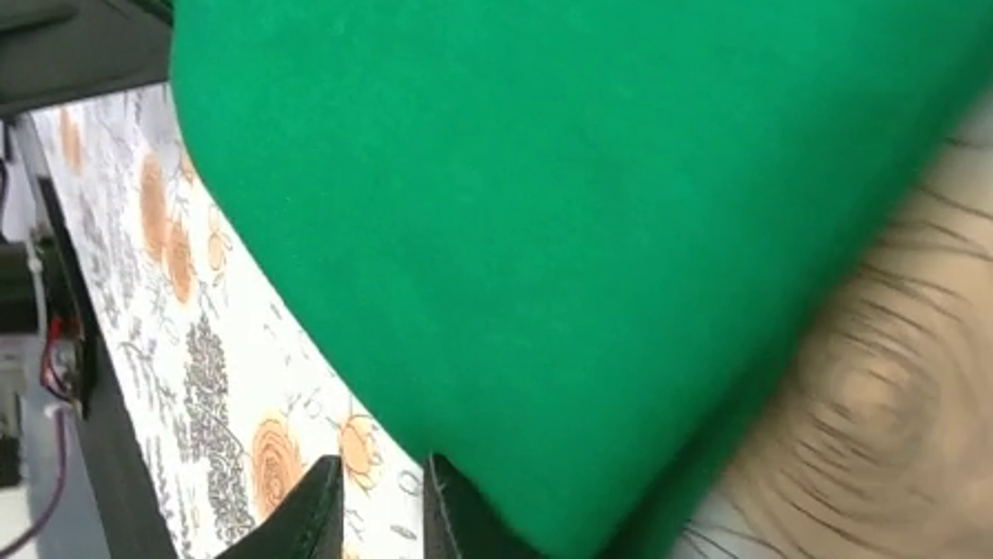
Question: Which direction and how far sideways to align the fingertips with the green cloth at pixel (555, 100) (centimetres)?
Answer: Around 2.2 centimetres to the right.

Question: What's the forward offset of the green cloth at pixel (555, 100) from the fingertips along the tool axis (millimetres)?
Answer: Still 16 millimetres.

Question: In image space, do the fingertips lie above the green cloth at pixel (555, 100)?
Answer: No.

